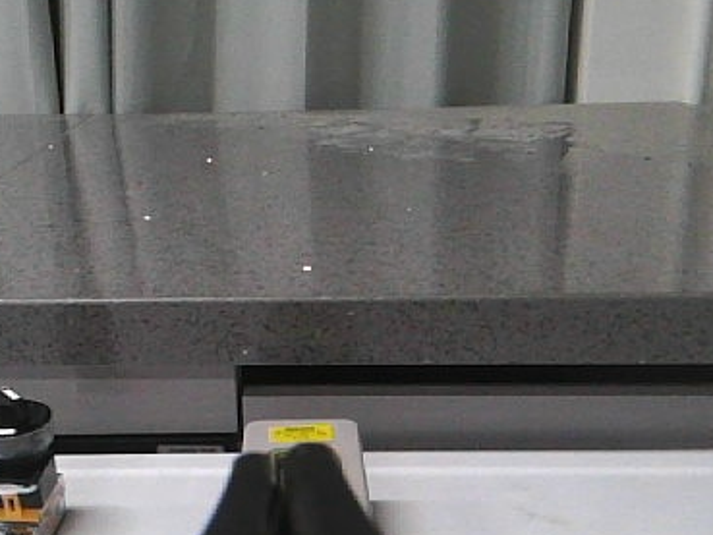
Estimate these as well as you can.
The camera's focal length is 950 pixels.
Point (553, 26) is at a depth of 111.2 cm.
From the lens, point (578, 391) is about 54.3 cm away.
Relative to the camera, point (630, 99) sits at a depth of 113.9 cm.
Going straight from point (126, 29) to point (449, 491) covers 74.4 cm.
